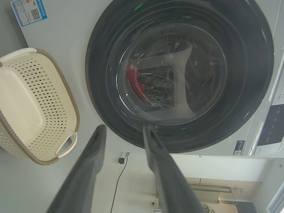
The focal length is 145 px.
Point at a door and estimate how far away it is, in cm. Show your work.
Position in the image: (246, 88)
Edge pixels: (85, 76), (271, 76)
Span in pixels = 271 - 85 = 186 px
Physical span ≈ 43.0 cm
Depth = focal length · physical span / span in pixels = 145 · 43.0 / 186 = 33.5 cm
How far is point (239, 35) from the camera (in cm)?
29.8
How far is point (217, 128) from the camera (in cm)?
37.3
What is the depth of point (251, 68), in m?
0.314
